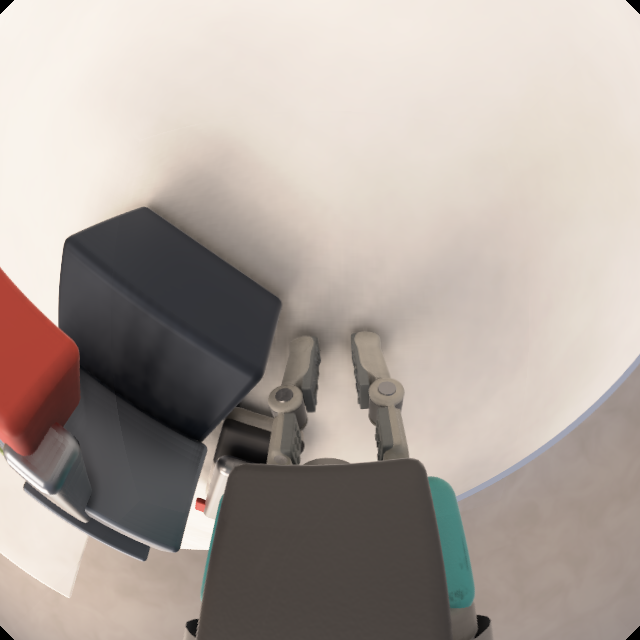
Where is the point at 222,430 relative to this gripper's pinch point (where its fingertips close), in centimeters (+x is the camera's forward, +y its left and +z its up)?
(2.3, 6.5, -4.6)

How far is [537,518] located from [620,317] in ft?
9.337

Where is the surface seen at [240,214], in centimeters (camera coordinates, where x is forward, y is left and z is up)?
(9.7, 3.2, 4.2)

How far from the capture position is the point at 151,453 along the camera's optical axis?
0.254 ft

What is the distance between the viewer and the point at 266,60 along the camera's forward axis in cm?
6.4

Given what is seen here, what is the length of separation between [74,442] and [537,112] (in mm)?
185

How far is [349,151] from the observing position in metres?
0.084

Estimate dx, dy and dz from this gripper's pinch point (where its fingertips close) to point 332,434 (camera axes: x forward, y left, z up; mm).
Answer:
(54, -2, -60)

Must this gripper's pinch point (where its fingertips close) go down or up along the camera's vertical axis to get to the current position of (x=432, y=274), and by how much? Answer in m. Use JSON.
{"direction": "up", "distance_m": 0.039}

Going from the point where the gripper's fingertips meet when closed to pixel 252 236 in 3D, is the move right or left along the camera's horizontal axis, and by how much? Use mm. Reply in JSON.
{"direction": "left", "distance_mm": 34}

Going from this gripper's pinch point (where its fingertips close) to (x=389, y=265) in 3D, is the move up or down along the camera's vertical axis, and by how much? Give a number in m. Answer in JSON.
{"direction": "up", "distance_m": 0.042}

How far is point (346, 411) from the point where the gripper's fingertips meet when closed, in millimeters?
56

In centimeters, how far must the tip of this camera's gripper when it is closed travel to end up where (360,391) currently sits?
2.4

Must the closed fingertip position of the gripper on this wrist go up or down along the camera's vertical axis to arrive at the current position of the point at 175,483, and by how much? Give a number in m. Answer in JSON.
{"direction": "down", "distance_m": 0.041}

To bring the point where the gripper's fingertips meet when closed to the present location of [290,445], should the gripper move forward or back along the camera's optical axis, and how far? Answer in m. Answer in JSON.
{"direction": "back", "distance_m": 0.042}

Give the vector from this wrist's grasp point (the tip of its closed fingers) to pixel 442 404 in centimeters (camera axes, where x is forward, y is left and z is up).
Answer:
(3.8, -7.3, -3.6)

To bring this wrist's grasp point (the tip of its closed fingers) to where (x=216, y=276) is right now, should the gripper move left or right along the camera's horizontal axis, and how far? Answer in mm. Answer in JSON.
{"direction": "left", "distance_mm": 46}

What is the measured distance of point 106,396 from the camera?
0.078 meters

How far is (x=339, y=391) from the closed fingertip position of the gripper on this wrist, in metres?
0.037

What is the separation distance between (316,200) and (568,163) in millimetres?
129
